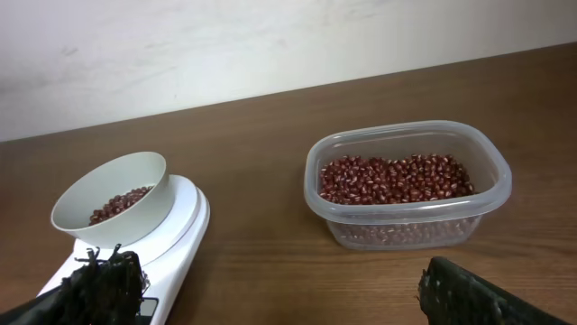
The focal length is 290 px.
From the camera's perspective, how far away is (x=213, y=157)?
0.476 metres

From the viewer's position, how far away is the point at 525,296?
0.709 feet

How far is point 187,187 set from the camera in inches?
13.96

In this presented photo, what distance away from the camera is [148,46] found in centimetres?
59.7

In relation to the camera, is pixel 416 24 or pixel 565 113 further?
pixel 416 24

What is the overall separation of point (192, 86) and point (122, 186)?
1.114 ft

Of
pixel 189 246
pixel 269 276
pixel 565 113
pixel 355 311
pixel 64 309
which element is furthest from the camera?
pixel 565 113

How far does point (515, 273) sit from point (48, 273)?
485 millimetres

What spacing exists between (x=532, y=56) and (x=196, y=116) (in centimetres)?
63.6

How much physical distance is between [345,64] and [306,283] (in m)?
0.445

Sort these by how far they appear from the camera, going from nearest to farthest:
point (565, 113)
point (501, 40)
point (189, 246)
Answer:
1. point (189, 246)
2. point (565, 113)
3. point (501, 40)

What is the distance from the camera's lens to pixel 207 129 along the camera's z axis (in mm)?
560

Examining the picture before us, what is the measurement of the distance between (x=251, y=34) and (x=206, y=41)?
0.299 feet

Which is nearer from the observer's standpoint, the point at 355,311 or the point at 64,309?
the point at 64,309

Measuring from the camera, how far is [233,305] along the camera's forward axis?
26.3 cm

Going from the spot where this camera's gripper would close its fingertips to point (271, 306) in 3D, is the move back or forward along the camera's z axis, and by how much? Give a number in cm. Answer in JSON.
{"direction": "forward", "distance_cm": 15.9}

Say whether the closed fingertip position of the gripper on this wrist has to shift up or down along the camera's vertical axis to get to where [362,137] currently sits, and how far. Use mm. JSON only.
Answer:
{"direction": "up", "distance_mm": 60}

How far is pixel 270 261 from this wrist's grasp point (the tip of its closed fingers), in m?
0.208

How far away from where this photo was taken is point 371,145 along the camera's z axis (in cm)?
30.3

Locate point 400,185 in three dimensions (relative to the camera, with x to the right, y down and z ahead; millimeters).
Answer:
(109, 22, 277)

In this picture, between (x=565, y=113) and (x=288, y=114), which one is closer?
(x=565, y=113)

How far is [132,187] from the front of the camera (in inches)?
14.42

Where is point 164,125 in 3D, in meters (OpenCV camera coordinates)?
(-0.261, -0.079, 0.627)

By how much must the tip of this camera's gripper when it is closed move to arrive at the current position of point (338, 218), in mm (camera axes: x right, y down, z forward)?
(41, 10, 133)

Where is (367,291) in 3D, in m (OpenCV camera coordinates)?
(0.069, 0.109, 0.246)

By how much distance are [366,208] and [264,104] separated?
417mm

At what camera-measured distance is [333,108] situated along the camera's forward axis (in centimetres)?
51.4
